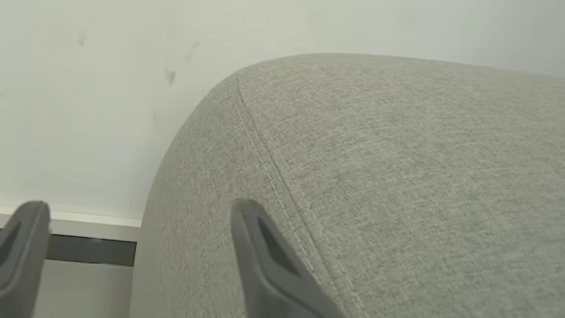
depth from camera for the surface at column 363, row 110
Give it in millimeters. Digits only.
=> 207
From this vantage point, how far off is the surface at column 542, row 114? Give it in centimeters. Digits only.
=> 22.7
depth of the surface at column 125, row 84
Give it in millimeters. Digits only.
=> 418
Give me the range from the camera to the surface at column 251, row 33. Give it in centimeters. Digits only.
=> 43.1
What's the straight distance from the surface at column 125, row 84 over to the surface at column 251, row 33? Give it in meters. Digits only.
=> 0.124
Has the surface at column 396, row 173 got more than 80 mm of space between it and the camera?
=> yes
